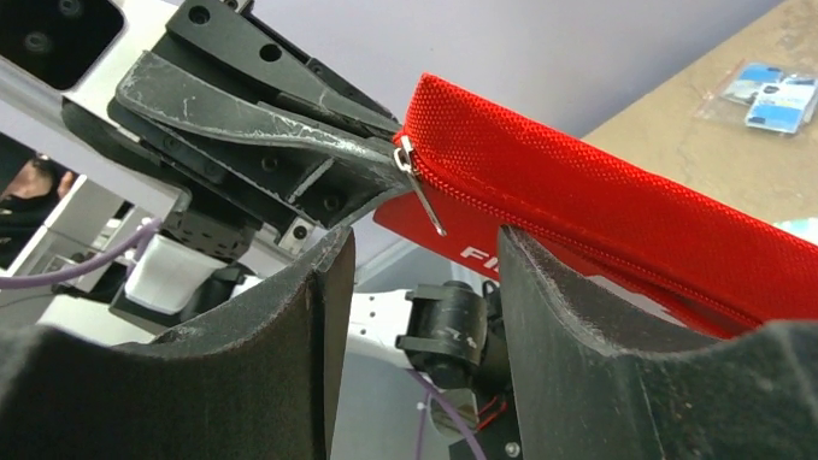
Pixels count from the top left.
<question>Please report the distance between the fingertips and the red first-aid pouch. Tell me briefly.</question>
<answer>Estimated at 8 cm.</answer>
